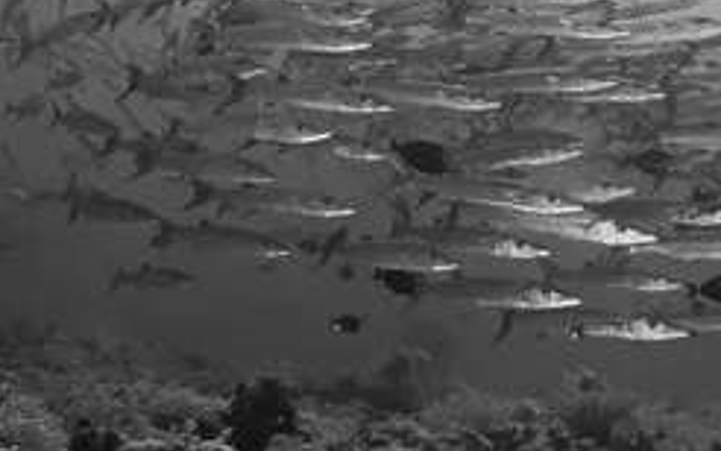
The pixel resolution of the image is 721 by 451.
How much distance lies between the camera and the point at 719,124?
887 centimetres

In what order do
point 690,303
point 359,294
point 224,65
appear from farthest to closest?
point 359,294
point 224,65
point 690,303

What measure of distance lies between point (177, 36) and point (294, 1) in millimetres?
4270

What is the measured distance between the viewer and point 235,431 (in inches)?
375

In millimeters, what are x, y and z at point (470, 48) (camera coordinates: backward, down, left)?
(-10562, -2072, -1273)

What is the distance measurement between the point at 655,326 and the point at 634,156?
176cm

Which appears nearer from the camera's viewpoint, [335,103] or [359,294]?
[335,103]

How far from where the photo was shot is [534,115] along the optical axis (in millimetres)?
11564

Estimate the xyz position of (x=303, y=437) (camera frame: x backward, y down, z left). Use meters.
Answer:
(-10.08, 2.14, 0.52)

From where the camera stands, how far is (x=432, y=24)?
10.7m

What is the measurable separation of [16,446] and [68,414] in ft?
8.01

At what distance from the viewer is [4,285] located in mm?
79465

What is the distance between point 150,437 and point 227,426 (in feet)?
5.19

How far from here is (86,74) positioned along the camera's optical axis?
16.7 metres

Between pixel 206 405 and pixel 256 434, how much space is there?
1.88m

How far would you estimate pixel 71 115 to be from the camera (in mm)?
11535

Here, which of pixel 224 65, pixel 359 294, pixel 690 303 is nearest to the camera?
pixel 690 303

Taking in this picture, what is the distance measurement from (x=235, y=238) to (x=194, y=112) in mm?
1474

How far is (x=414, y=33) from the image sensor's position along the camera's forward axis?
11842 mm

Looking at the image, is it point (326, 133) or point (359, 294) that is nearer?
point (326, 133)

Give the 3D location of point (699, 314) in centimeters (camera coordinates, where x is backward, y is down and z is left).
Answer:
(-836, 86, -317)

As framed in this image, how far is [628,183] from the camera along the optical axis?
927 cm
